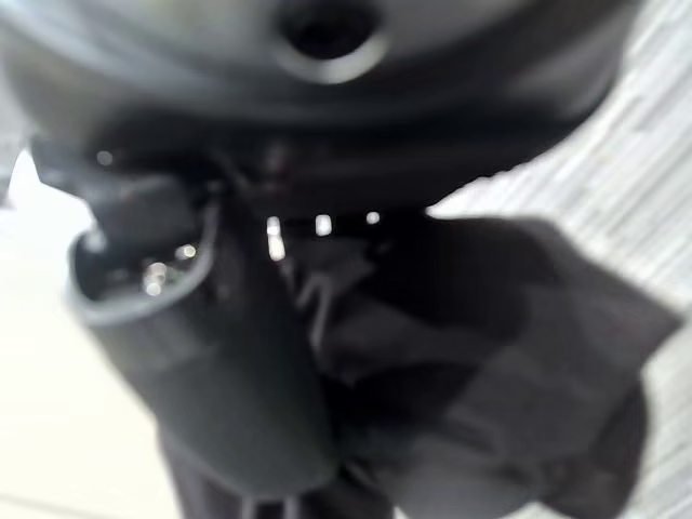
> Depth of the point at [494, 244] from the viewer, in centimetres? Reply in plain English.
Relative to the camera, the point at [494, 244] sits at a depth of 11.3 centimetres.
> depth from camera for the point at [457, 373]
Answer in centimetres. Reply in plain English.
Relative to the camera, the point at [457, 373] sits at a depth of 10.6 centimetres.
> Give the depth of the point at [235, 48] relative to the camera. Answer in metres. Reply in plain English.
The estimated depth of the point at [235, 48] from the camera is 0.051 metres.
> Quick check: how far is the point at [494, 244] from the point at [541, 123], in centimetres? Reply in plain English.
The point at [494, 244] and the point at [541, 123] sit about 5.0 centimetres from each other.
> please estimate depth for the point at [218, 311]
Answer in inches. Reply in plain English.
Seen from the camera, the point at [218, 311] lies at a depth of 2.7 inches.
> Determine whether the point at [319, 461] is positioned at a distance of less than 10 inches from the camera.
Yes
